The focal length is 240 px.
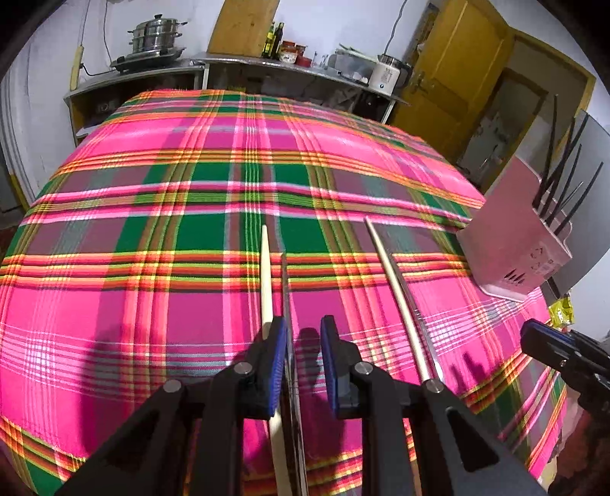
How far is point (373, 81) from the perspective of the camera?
3.090ft

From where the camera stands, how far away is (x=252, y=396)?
70 mm

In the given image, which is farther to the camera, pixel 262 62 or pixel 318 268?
pixel 262 62

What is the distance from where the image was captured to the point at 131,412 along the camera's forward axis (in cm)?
7.7

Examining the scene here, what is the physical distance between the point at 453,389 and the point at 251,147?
0.974 feet

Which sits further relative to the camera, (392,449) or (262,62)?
(262,62)

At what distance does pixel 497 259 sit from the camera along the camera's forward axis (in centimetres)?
18.8

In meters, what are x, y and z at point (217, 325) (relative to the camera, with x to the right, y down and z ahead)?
(-0.047, 0.035, 0.121)

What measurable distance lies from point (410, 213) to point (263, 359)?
22.9cm

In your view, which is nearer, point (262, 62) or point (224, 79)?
point (262, 62)

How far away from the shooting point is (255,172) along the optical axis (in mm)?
209

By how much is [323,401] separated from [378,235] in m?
0.146

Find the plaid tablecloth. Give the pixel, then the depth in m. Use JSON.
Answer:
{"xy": [134, 305], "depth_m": 0.110}

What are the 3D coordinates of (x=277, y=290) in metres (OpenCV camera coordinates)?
(-0.015, 0.018, 0.145)

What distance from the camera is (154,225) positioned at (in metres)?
0.146

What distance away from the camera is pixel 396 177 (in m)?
0.286

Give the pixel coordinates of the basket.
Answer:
[511,248]

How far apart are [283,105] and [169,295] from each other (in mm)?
409

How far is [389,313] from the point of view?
0.156 m

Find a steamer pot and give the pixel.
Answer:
(156, 38)
